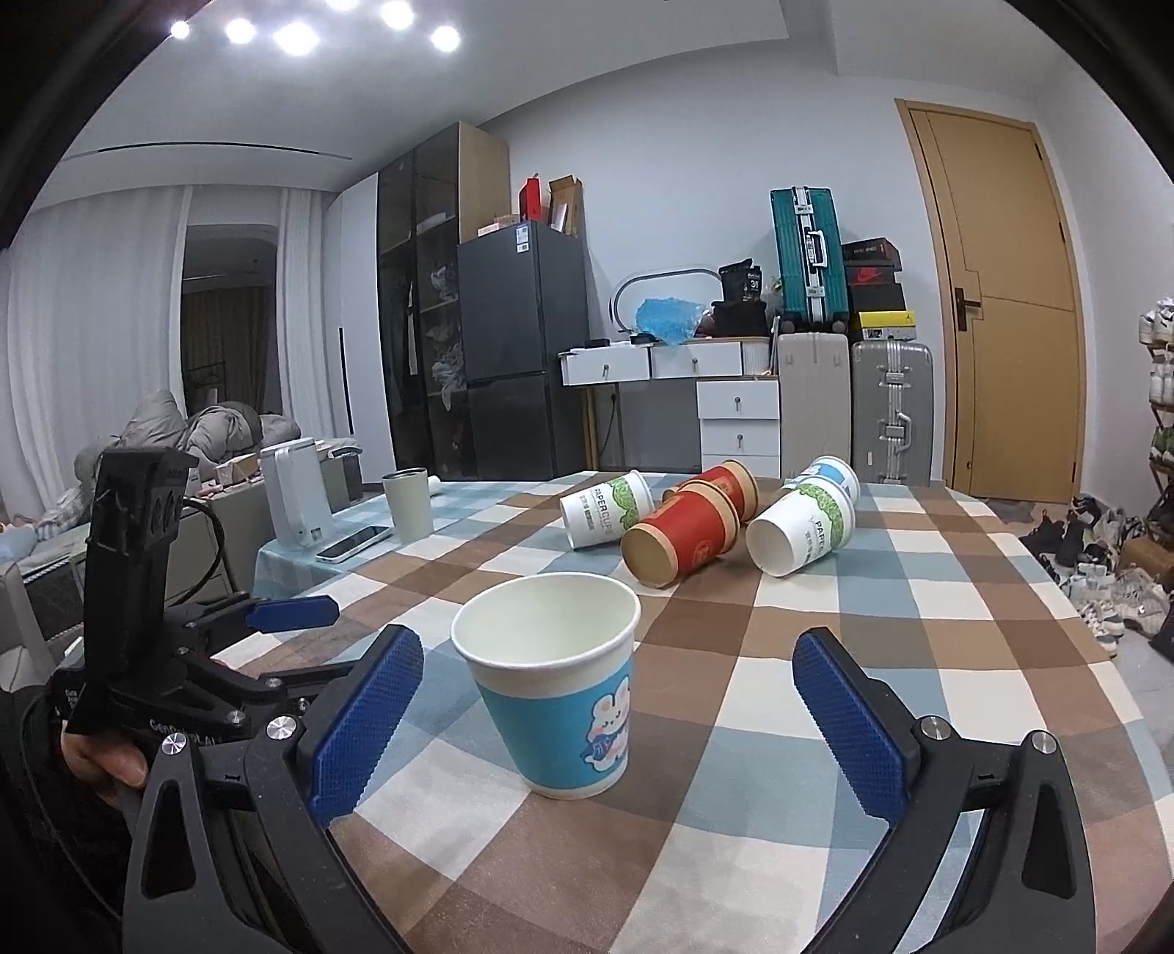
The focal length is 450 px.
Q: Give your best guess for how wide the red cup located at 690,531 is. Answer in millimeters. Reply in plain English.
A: To fit around the red cup located at 690,531, the fingers should spread 58 mm.
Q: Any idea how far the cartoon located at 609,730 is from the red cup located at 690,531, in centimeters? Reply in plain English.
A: The 3D distance between the cartoon located at 609,730 and the red cup located at 690,531 comes to 21.3 cm.
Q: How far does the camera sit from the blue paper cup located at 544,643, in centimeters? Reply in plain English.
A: From where the picture was taken, the blue paper cup located at 544,643 is about 19.3 cm away.
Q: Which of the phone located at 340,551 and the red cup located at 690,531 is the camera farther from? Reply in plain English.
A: Between the phone located at 340,551 and the red cup located at 690,531, the object deeper in the scene is the phone.
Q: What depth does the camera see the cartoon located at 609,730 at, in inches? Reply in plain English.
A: Looking through the camera, the cartoon located at 609,730 is about 6.3 in away.
